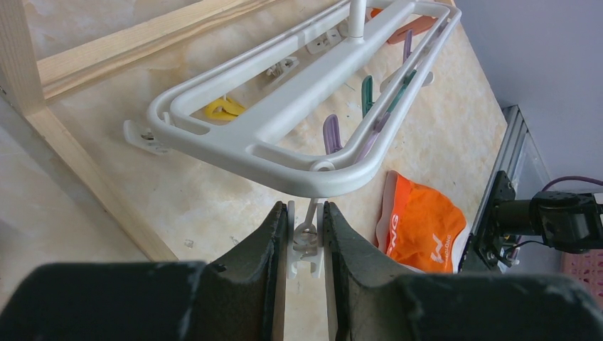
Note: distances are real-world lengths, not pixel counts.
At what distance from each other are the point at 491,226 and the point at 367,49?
44.6 cm

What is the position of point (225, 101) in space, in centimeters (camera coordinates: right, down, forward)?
(-6.6, -5.5, 24.8)

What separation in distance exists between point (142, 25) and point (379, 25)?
204 millimetres

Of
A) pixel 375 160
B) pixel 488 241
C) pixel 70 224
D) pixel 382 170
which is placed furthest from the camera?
pixel 488 241

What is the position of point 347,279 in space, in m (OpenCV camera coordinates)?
(0.010, 0.026, 0.073)

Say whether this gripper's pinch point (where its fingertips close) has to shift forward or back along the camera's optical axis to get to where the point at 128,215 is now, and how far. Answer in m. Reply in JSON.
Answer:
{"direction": "forward", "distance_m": 0.049}

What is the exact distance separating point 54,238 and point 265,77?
0.21 metres

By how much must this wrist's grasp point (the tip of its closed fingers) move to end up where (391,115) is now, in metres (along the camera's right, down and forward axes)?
(0.047, -0.050, 0.019)

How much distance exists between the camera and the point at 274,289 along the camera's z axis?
0.304ft

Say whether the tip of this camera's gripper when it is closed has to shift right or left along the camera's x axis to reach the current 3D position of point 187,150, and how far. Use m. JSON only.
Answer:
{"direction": "left", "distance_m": 0.062}

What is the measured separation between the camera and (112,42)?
18.6 centimetres

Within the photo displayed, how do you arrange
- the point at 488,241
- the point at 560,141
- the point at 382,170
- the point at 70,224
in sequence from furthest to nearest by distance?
the point at 560,141
the point at 488,241
the point at 382,170
the point at 70,224

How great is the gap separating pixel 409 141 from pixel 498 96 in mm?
445

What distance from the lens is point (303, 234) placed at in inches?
5.34

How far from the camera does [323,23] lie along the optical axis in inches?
12.18

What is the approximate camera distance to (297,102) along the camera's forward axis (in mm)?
186

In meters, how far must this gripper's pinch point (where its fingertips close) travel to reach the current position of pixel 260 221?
0.14

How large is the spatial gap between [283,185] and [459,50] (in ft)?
1.90

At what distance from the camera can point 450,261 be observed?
17.46 inches

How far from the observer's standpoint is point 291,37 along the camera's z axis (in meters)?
0.28

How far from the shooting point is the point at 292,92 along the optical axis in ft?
0.63

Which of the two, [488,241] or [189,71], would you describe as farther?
[488,241]

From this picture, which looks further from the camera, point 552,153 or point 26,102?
point 552,153

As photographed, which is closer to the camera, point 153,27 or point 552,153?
point 153,27

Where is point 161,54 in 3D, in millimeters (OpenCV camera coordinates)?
(-117, -94, 246)

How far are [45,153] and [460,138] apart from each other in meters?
0.55

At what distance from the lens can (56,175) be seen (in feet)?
0.64
